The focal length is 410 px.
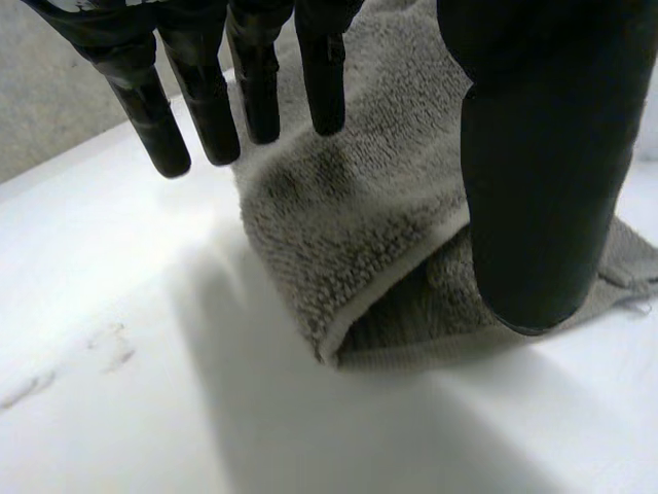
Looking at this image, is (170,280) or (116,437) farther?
(170,280)

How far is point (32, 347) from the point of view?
202 millimetres

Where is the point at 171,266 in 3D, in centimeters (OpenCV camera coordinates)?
(-8.4, 0.8, 21.3)

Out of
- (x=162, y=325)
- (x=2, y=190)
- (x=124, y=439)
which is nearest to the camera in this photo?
(x=124, y=439)

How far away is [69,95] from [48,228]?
37.5 cm

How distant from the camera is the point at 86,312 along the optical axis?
209 mm

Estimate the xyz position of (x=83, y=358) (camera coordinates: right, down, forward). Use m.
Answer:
(-0.111, 0.049, 0.181)

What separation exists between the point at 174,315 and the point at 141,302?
0.026 metres

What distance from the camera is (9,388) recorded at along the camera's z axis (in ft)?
0.600

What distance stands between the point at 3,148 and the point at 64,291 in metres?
0.513

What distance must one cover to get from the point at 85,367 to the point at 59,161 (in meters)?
0.524

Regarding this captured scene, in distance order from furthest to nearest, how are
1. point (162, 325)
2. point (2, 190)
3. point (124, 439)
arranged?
1. point (2, 190)
2. point (162, 325)
3. point (124, 439)

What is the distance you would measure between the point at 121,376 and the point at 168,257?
73 millimetres

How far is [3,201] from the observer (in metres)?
0.488

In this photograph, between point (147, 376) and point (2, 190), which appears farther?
point (2, 190)

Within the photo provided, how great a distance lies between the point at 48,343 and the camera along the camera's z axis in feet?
0.656

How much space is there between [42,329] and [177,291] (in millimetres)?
83

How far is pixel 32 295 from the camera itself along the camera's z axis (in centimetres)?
24.8

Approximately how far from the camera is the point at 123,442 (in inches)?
5.60

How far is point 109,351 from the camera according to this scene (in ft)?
0.584

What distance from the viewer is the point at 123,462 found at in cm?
13.7

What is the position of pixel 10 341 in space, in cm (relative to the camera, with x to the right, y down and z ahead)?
(-17.1, 4.9, 21.4)

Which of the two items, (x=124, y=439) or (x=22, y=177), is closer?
(x=124, y=439)
